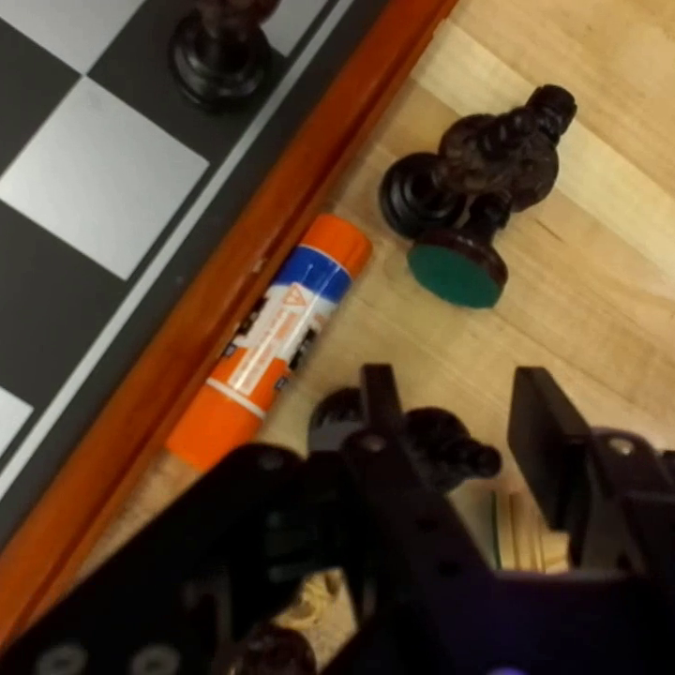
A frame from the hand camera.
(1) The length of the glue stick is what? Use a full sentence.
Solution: Taking its longest dimension, the glue stick measures about 0.081 m.
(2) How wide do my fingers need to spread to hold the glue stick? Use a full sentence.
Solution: Edge to edge, the glue stick spans 0.020 m.
